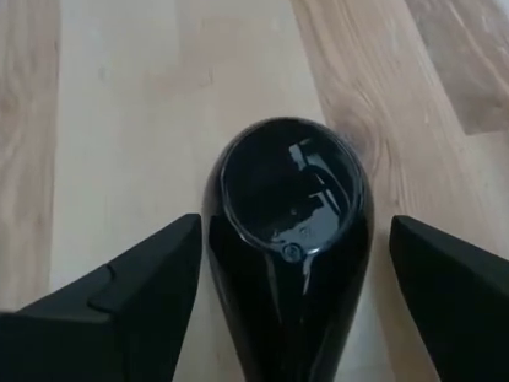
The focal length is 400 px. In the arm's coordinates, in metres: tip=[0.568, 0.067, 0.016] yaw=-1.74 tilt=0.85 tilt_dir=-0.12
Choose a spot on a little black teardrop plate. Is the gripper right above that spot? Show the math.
Little black teardrop plate: pixel (290, 216)
Going straight down, the gripper lands at: (297, 229)
Offset right in the image ≈ -0.002 m
Offset up in the image ≈ -0.001 m
Image right, in the arm's axes = (cos(yaw), sin(yaw)) = (cos(-1.74), sin(-1.74)) = (-0.168, -0.986)
Image up, in the arm's axes = (-sin(yaw), cos(yaw)) = (0.986, -0.168)
Move = offset right · image right + offset up · image up = -0.002 · (-0.168, -0.986) + (-0.001) · (0.986, -0.168) = (-0.001, 0.002) m
New position = tip + move = (0.568, 0.067) + (-0.001, 0.002) = (0.567, 0.069) m
Distance to move = √((-0.001)² + 0.002²) = 0.002 m
Lined up (within 0.02 m)? 0.002 < 0.02, so yes
